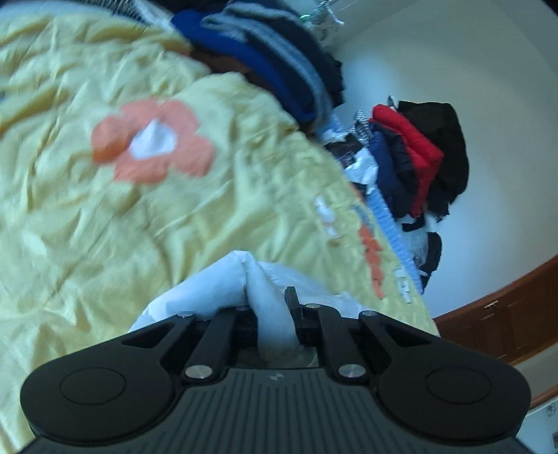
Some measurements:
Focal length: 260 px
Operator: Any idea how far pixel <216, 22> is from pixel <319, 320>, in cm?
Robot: 40.9 centimetres
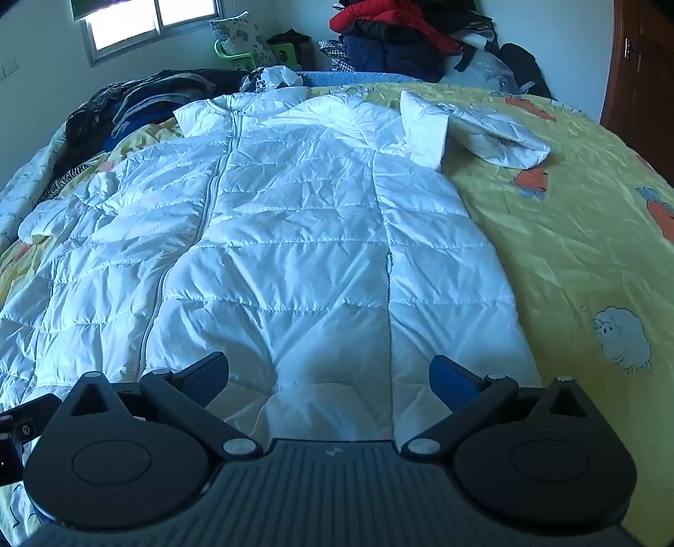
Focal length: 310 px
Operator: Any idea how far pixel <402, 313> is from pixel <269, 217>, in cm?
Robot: 14.1 centimetres
